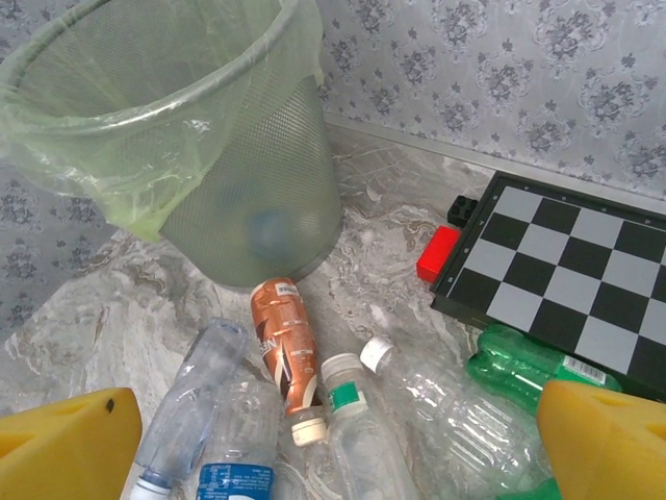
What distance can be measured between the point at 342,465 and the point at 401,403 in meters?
0.084

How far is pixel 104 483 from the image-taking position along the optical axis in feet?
0.267

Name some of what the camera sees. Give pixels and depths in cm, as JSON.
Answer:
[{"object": "red block", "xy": [438, 253], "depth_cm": 44.7}]

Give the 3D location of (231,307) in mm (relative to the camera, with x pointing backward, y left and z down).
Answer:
(-506, 128, 71)

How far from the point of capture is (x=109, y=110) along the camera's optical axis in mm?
438

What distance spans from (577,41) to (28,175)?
20.55 inches

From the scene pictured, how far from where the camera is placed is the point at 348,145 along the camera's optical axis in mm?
626

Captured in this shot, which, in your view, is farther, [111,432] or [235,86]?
[235,86]

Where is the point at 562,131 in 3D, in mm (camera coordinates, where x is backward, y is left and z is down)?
(-485, -274, -143)

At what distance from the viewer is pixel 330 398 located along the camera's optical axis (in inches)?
14.85

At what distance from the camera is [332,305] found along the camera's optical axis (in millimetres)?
476

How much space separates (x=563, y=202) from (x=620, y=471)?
1.407 feet

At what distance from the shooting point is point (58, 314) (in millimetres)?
562

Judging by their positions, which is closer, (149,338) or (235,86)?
(235,86)

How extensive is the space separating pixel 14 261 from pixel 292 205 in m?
0.463

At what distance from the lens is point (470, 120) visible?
1.800ft

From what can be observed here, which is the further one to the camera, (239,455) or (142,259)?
(142,259)

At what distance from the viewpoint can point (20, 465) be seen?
0.201ft
